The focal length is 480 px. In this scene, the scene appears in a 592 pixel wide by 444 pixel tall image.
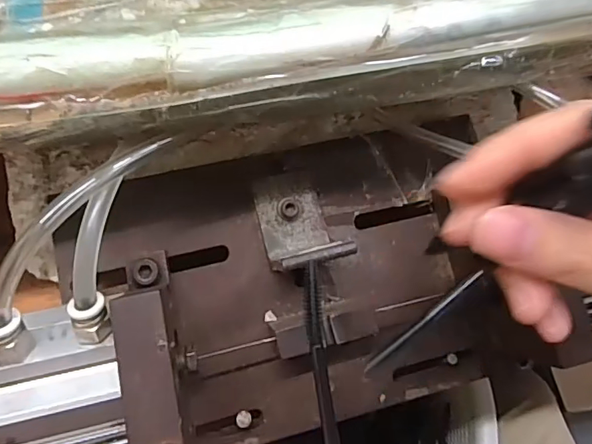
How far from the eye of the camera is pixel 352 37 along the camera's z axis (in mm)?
192

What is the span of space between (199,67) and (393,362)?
0.619 feet

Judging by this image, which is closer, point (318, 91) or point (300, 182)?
point (318, 91)

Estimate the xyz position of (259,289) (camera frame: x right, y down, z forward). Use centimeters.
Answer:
(-2.1, 3.5, 26.5)

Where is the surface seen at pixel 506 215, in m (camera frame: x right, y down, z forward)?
(0.059, -0.003, 0.141)

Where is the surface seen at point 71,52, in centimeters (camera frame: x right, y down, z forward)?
(-8.5, -6.5, 17.3)

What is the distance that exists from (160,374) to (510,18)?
0.209 metres

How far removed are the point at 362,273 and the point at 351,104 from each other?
105 millimetres

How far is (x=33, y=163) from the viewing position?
26.2 cm

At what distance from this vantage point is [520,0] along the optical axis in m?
0.210

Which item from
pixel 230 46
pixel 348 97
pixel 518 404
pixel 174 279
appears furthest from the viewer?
pixel 518 404

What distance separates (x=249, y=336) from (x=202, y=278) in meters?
0.039

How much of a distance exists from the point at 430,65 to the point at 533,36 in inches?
1.95

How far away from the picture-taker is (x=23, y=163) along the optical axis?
26.2cm

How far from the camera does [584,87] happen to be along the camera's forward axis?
391 mm

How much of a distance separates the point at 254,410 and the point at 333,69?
0.582 feet

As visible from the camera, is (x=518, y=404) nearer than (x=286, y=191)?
No

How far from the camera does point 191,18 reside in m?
0.196

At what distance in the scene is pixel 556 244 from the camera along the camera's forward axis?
0.138 meters

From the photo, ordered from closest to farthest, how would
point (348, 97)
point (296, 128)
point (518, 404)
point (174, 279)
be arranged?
point (348, 97) < point (174, 279) < point (296, 128) < point (518, 404)

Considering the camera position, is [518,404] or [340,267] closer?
[340,267]

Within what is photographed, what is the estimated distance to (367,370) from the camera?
0.898 feet

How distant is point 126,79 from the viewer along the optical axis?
0.177 meters
